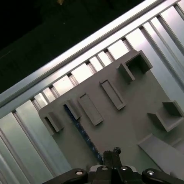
Query: When you look at this photo, can you tell me which of the two, point (107, 175) or the holder plate seen at (139, 115), is positioned farther away from the camera that took it? Reply in plain English.
Result: My answer is the holder plate seen at (139, 115).
Query: When you look at this photo, can you tell me which of the two, point (57, 55) or point (17, 145), is positioned farther away from the camera that took it? Reply in plain English.
Result: My answer is point (57, 55).
Query: depth from camera for point (121, 31)
Reply in plain English.
Result: 10.9 in, roughly.
Query: The holder plate seen at (139, 115) to point (57, 55), how far? Reply in plain English.
Result: About 37.8 in.
Query: What's the distance to point (103, 54) from the camera position? Reply in plain English.
Result: Roughly 10.9 in.
Query: how far is point (103, 54) from point (107, 175) in real life
Reply in plain English.
Result: ~8.4 in
